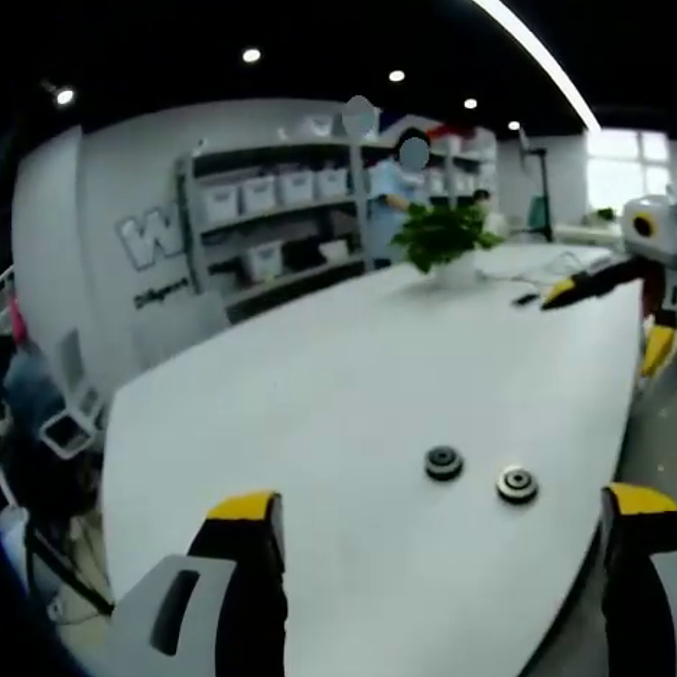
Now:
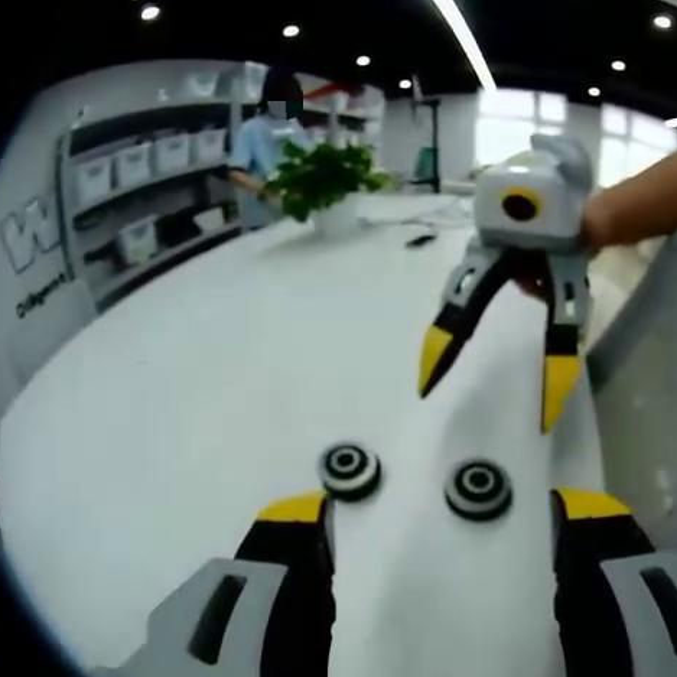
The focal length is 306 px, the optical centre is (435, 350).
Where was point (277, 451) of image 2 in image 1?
[398, 446]
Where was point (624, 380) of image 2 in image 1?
[653, 431]
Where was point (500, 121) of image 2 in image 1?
[607, 163]
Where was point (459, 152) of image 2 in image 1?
[571, 196]
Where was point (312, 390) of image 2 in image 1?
[427, 412]
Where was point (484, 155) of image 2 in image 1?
[595, 198]
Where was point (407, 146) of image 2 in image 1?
[520, 192]
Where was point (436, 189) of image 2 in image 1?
[549, 238]
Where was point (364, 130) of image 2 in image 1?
[479, 172]
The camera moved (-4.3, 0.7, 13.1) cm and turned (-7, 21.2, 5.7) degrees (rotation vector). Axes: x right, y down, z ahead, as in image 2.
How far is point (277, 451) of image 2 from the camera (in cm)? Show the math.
In image 1: (398, 446)
Lens distortion: too large to triangulate
Depth ≈ 21.6 cm
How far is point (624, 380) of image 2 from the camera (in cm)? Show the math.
In image 1: (653, 431)
Lens distortion: too large to triangulate
Depth ≈ 28.2 cm
